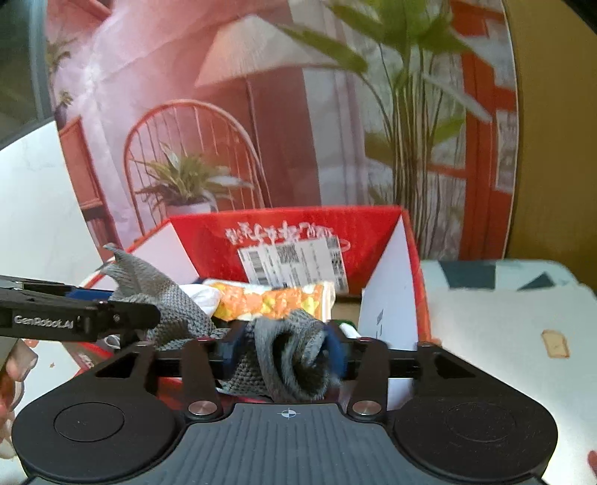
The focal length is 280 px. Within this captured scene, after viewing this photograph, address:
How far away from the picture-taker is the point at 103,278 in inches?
9.51

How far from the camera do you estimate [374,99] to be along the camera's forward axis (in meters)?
0.423

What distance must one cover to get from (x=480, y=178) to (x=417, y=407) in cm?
53.3

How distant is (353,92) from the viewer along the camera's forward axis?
42.8 cm

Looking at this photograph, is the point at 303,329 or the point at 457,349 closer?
the point at 303,329

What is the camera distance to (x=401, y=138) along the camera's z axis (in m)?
0.445

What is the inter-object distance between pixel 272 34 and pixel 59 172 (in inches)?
41.78

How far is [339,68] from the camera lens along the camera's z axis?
0.410 m

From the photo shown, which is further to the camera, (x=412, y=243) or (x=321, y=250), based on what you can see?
(x=321, y=250)

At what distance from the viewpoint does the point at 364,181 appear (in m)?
0.515

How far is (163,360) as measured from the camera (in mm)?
79

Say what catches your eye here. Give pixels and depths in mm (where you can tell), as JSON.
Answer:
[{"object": "cloth", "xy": [299, 358]}, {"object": "red box", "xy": [373, 220], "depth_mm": 297}]

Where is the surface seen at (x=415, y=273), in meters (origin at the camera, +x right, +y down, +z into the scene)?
(0.093, 0.009, 0.187)

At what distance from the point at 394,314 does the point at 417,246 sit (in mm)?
397

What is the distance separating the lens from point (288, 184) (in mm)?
570

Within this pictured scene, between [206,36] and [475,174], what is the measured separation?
1.989ft

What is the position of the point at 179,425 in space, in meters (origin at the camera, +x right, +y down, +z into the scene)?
(-0.024, 0.037, 0.051)

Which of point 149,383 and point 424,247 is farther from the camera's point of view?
point 424,247
